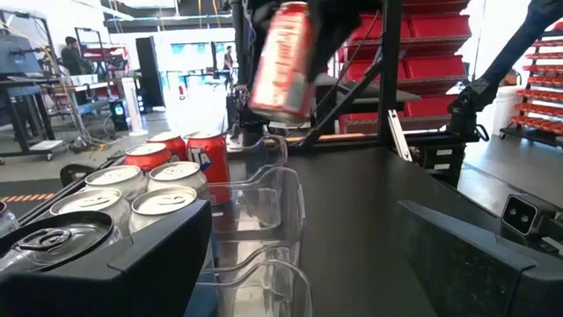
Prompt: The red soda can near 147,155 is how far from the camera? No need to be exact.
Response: 397 millimetres.

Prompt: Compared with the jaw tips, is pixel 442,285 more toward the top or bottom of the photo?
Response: Bottom.

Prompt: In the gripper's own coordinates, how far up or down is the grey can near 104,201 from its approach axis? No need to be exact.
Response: 66 millimetres down.

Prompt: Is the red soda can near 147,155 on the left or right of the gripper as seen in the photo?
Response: Left.

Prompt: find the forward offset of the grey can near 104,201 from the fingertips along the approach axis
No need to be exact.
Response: 131 millimetres.

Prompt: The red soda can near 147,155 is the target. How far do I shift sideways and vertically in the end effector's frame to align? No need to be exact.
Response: 202 millimetres left / 73 millimetres down.

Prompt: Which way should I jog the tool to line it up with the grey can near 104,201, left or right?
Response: Left.

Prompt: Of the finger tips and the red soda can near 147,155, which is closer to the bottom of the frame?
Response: The finger tips.

